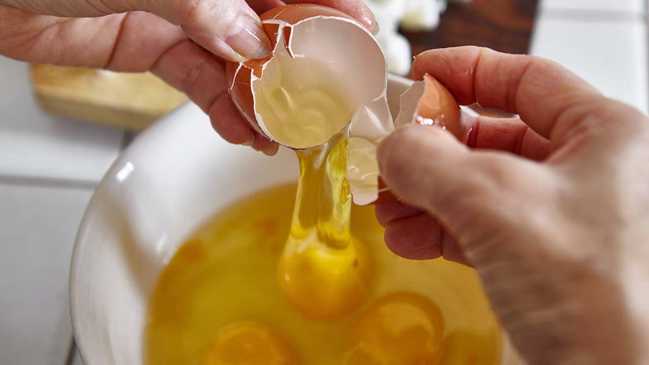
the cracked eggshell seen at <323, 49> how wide 1.8 inches
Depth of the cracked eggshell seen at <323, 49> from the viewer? 11.6 inches
